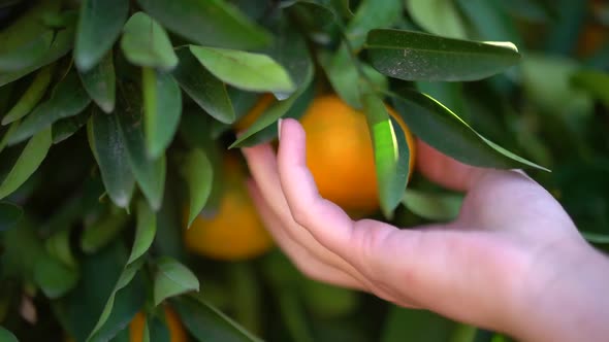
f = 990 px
Question: Does the orange fruit at (345, 154) have a width larger than 4.8 centimetres?
Answer: Yes

Question: What distance is the orange fruit at (345, 154) from the camera at?
Answer: 53.2 centimetres

Question: What is the longest dimension of the green leaf at (453, 133)?
Answer: 8.6 centimetres

